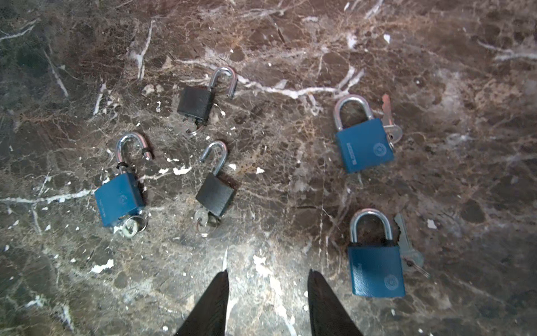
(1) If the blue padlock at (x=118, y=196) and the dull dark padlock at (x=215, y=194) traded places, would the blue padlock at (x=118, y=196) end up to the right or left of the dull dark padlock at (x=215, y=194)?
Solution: right
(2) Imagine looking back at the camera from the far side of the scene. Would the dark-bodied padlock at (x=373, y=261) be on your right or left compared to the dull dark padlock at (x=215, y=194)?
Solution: left
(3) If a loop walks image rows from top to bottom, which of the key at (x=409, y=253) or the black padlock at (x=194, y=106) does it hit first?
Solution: the black padlock
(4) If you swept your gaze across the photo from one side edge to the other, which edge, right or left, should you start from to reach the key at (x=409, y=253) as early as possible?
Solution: right
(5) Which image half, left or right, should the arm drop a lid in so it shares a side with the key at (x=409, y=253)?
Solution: right
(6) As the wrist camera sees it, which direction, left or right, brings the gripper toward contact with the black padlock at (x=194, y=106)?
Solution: left
